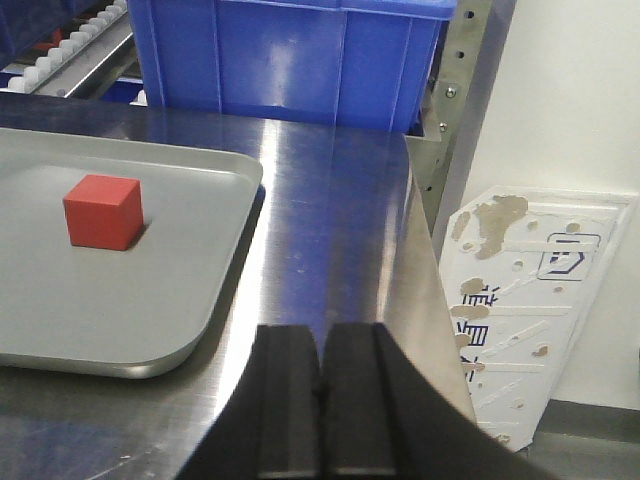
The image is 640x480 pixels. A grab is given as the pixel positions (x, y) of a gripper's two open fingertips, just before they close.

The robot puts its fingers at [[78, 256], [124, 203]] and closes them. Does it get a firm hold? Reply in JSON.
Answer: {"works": true}

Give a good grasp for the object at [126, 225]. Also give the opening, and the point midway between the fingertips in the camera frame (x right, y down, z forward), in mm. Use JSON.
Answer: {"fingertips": [[50, 219], [168, 234]], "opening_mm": 80, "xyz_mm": [-141, 3, 334]}

